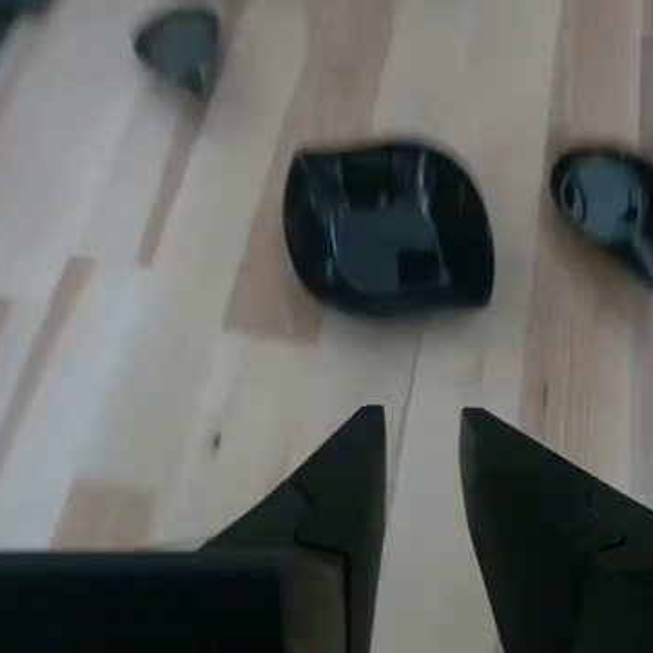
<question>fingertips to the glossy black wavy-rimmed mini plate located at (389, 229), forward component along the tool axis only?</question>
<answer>6.1 inches</answer>
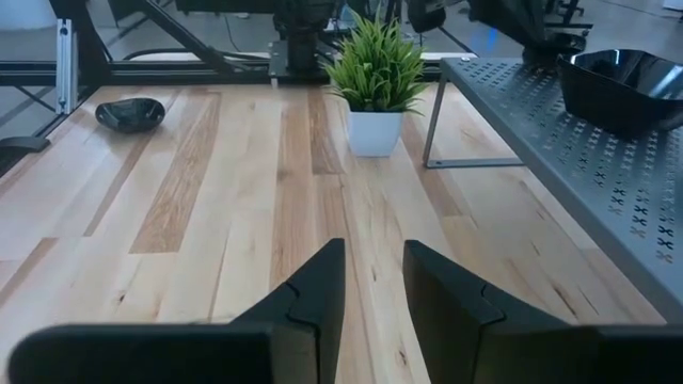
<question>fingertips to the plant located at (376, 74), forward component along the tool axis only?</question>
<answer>12.3 inches</answer>
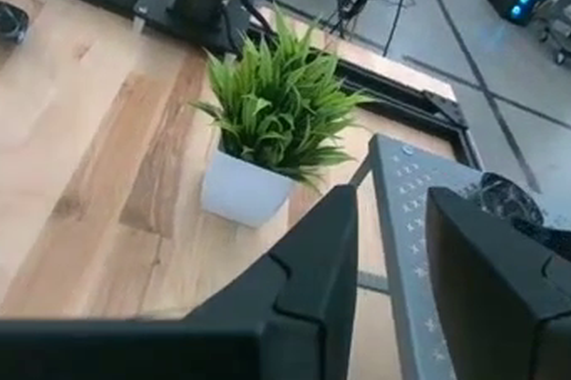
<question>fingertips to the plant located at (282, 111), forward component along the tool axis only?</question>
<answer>10.5 inches</answer>
